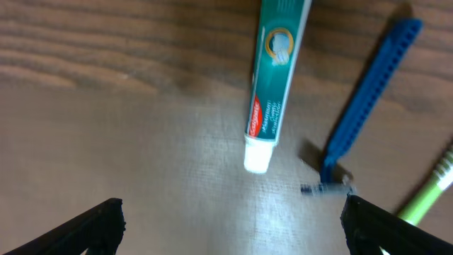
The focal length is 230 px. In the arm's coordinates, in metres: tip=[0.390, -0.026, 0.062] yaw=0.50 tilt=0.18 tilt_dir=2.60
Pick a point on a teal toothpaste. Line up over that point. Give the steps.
Teal toothpaste: pixel (284, 14)
Spot straight below the gripper: (236, 146)
Gap right in the image ≈ 0.024 m
Gap up in the image ≈ 0.083 m
Image right, in the arm's axes = (cos(yaw), sin(yaw)) = (cos(0.50), sin(0.50)) = (0.878, 0.479)
Image up, in the arm's axes = (-sin(yaw), cos(yaw)) = (-0.479, 0.878)
Move = gap right × image right + gap up × image up = 0.024 × (0.878, 0.479) + 0.083 × (-0.479, 0.878) = (-0.019, 0.084) m
Target = tip + move = (0.390, -0.026) + (-0.019, 0.084) = (0.371, 0.058) m
Distance to move = √((-0.019)² + 0.084²) = 0.086 m
Lined up before the move (within 0.02 m)? 0.086 ≥ 0.02, so no
